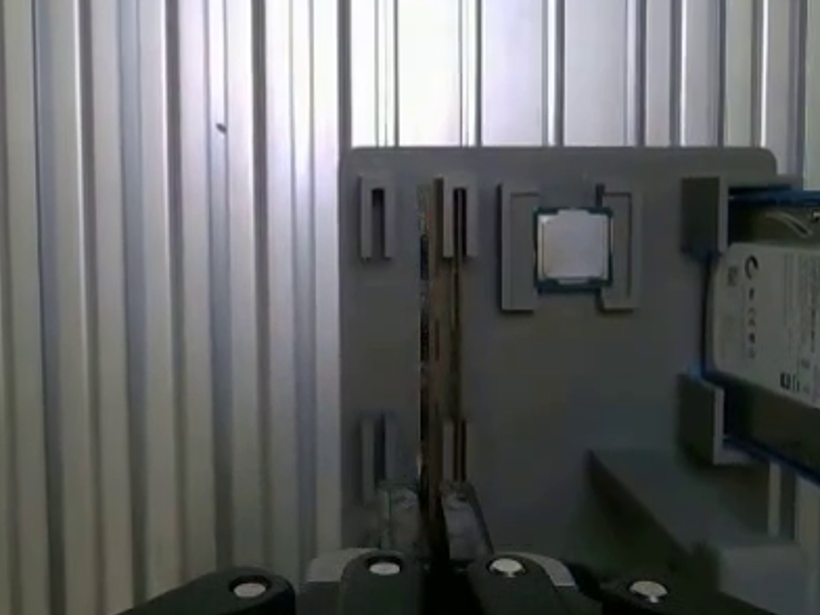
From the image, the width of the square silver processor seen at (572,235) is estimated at 34 millimeters.
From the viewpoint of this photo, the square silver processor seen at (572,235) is 372 millimeters away.
